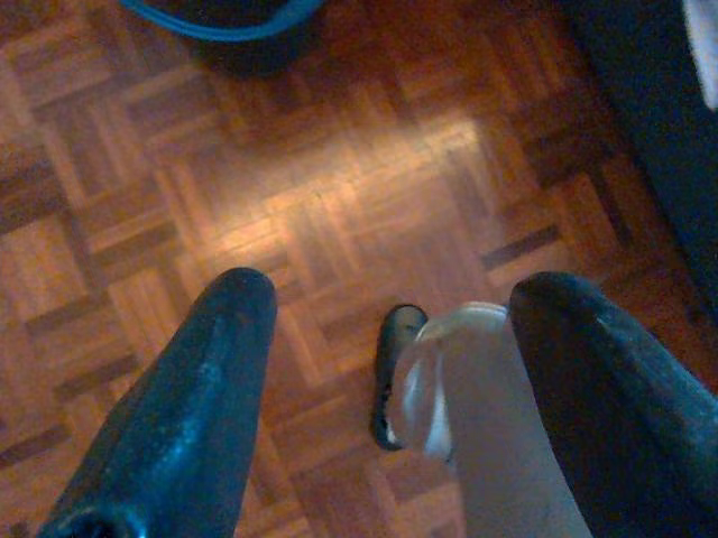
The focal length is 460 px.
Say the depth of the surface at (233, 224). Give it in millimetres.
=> 626 millimetres
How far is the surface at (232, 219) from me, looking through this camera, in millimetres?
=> 627 millimetres
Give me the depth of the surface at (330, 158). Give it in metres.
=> 0.630 metres
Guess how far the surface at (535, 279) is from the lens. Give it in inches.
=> 3.7 inches
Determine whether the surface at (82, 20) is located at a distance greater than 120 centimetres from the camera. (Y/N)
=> N
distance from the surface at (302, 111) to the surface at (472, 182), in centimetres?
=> 26.2 centimetres
